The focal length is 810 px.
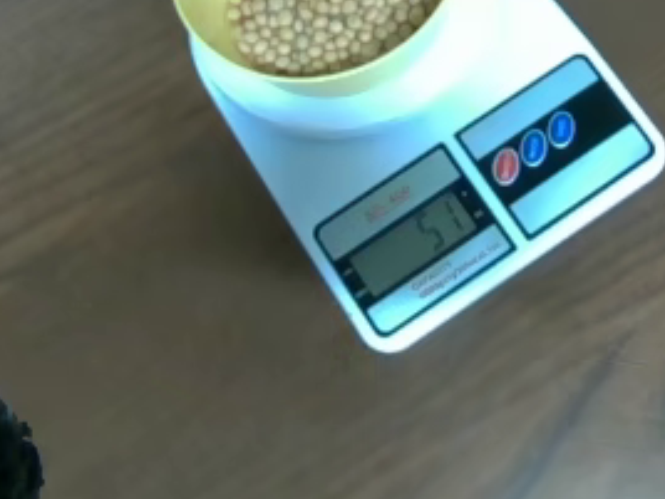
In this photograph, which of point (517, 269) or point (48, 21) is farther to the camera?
point (48, 21)

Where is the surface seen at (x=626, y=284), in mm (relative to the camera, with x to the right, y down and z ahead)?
(124, 15, 330)

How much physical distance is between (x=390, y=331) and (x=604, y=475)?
10.1 centimetres

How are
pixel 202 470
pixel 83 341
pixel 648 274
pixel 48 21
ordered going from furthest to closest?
pixel 48 21
pixel 83 341
pixel 202 470
pixel 648 274

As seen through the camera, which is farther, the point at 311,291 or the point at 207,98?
the point at 207,98

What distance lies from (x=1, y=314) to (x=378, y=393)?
0.586ft

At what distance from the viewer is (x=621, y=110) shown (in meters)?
0.329

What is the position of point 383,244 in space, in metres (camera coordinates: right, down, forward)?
(0.022, -0.002, 0.338)

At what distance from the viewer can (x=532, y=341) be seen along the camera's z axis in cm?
33.3

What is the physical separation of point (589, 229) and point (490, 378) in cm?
7.6

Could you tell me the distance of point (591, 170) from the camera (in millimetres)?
328

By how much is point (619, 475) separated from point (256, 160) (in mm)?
196

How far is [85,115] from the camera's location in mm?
406

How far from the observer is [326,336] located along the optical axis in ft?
1.159

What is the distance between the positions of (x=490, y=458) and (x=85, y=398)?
0.176 meters

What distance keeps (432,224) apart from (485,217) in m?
0.022

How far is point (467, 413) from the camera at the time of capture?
333 mm

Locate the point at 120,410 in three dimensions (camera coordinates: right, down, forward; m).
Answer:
(-0.090, 0.068, 0.365)

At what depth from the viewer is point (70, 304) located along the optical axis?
38.3cm

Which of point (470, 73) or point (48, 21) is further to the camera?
point (48, 21)

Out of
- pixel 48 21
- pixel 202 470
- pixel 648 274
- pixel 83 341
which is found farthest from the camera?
pixel 48 21

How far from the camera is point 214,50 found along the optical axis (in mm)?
306

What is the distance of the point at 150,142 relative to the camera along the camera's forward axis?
394mm
